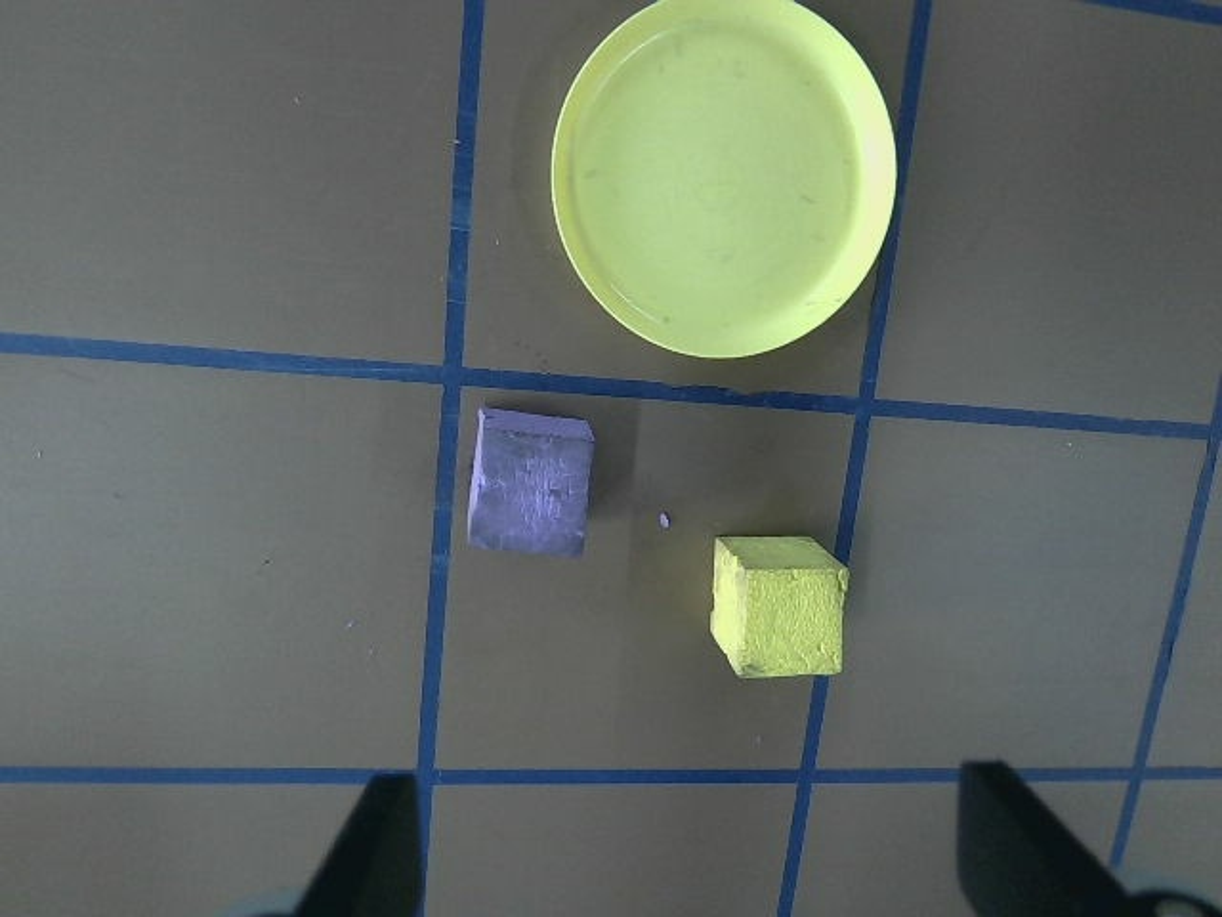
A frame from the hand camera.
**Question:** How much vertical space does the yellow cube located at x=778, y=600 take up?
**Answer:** 6.3 centimetres

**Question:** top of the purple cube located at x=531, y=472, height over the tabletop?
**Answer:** 5.9 centimetres

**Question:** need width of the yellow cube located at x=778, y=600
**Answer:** 7.3 centimetres

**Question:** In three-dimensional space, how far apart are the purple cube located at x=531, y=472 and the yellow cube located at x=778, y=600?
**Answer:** 14.8 centimetres

